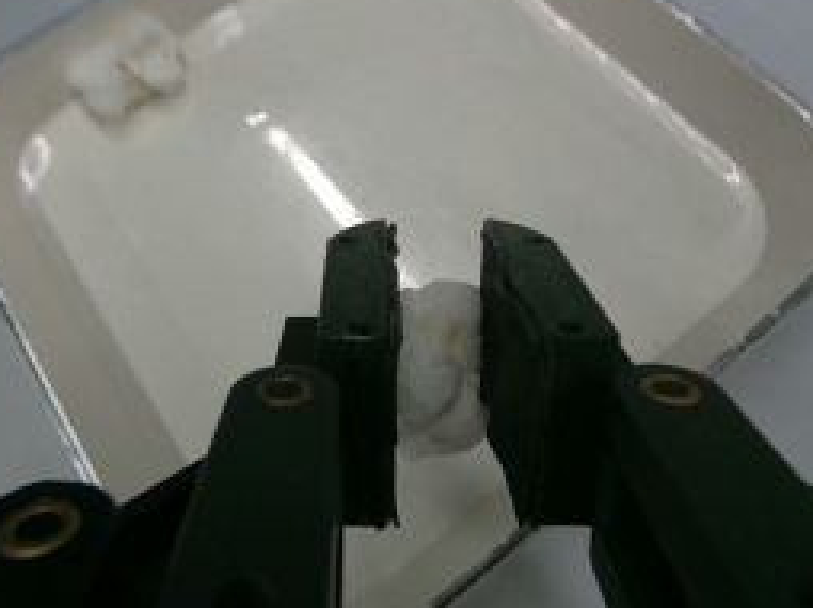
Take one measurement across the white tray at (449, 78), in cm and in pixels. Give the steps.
True size ≈ 15.3 cm
Edges: (31, 360), (703, 29)
Size in the image = √((703 - 31)² + (360 - 29)²) = 749 px
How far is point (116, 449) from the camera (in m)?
0.135
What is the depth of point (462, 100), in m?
0.165
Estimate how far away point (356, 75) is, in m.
0.172
